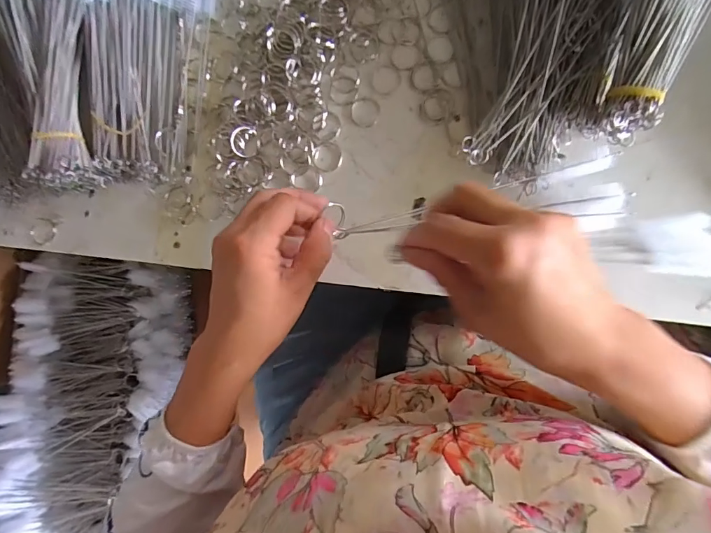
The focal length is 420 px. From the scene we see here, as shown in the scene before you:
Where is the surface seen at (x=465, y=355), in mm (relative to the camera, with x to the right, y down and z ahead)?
(86, 69, 331)

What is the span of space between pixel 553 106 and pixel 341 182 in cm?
16.4

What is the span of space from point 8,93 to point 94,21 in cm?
10.8

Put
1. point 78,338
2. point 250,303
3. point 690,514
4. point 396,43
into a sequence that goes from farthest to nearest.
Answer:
point 78,338
point 396,43
point 250,303
point 690,514

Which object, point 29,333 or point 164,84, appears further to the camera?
point 29,333

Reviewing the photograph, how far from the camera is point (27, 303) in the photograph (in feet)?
2.198

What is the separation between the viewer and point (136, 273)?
2.122 feet

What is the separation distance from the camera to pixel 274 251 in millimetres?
265

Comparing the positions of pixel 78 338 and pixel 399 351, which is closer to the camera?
pixel 399 351

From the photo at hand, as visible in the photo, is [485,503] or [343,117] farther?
[343,117]

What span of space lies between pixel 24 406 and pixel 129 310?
21.8 cm

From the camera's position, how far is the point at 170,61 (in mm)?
365

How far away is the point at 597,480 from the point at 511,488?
0.036 meters

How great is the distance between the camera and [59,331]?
67.1 cm

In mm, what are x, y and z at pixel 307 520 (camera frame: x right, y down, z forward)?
(-22, 118, 198)

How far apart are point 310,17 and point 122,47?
6.25 inches

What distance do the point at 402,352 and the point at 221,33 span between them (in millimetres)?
311

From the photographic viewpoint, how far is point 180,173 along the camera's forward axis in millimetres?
364

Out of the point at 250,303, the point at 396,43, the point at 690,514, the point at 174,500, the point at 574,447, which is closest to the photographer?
the point at 690,514

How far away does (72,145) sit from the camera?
35.3 cm

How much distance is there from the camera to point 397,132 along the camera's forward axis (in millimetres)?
345

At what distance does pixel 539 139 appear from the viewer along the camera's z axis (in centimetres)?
30.4

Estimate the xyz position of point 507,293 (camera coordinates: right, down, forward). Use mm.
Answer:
(74, 13, 207)
